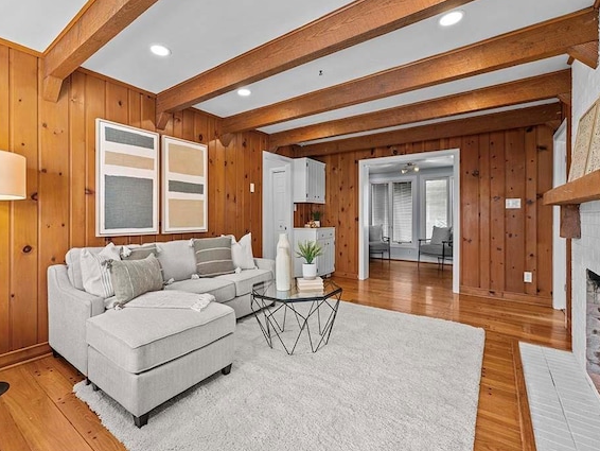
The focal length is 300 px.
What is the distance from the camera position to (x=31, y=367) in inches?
84.4

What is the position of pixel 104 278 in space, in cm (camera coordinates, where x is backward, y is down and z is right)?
(-216, 40, -146)

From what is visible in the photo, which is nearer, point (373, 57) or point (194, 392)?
point (194, 392)

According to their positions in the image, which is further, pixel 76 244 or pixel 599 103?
pixel 76 244

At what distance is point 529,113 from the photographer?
3.78m

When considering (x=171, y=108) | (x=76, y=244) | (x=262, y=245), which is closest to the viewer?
(x=76, y=244)

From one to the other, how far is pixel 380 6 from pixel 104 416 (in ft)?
9.24

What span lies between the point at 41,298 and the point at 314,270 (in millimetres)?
2314

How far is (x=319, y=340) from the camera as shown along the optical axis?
8.81 feet

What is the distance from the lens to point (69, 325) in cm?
203

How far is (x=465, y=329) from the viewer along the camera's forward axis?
3.03 metres

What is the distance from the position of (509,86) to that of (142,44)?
3.42 m

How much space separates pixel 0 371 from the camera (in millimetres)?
2066

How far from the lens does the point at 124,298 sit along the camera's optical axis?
211cm

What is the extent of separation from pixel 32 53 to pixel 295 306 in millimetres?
3478

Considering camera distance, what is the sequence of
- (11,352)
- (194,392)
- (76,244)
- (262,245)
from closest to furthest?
1. (194,392)
2. (11,352)
3. (76,244)
4. (262,245)

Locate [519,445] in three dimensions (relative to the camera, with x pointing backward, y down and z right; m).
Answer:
(-1.52, 1.08, 1.07)

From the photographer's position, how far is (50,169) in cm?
242

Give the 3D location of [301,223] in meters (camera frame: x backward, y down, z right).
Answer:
(-5.67, -0.04, 0.01)

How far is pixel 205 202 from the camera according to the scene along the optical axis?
3747mm

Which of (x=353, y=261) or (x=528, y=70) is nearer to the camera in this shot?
(x=528, y=70)

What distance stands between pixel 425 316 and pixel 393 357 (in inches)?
47.2

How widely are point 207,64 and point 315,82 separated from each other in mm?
1057
